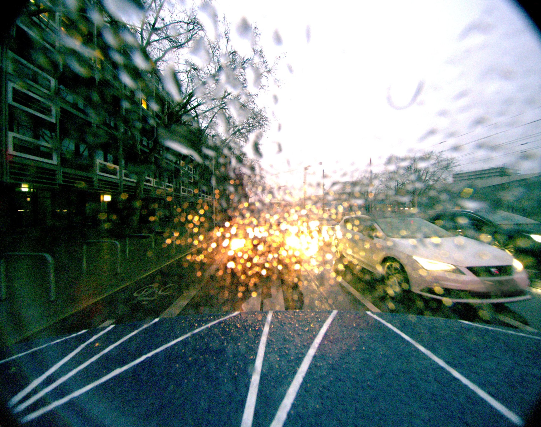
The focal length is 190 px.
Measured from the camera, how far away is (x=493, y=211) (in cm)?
3507

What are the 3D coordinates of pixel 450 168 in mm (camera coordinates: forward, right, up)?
(60509, 57149, 14862)

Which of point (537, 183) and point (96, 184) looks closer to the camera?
point (96, 184)

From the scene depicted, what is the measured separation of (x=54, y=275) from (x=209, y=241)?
665 centimetres

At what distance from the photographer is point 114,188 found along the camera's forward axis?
1602cm

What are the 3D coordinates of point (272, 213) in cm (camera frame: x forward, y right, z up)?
(608, 4, 6)

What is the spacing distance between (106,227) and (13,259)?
461 inches

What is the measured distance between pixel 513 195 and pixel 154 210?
56207 mm

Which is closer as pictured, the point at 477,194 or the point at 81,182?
the point at 81,182

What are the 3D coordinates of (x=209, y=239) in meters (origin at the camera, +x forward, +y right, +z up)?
(12.32, -4.04, -1.55)

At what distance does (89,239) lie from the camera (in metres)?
11.1

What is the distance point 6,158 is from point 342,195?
268 ft

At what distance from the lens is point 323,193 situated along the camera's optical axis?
126ft

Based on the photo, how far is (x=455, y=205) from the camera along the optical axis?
42617 millimetres

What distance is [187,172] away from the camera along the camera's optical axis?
31288 millimetres

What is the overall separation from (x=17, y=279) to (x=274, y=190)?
60.3 metres

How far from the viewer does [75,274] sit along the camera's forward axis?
525 centimetres

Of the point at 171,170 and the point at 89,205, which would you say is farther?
the point at 171,170

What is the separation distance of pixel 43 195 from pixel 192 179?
19.7 metres

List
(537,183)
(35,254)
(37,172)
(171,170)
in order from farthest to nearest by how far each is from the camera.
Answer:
(537,183) → (171,170) → (37,172) → (35,254)

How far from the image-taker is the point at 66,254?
24.7ft

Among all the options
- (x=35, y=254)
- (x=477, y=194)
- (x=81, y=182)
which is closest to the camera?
(x=35, y=254)

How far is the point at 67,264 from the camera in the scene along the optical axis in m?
6.21
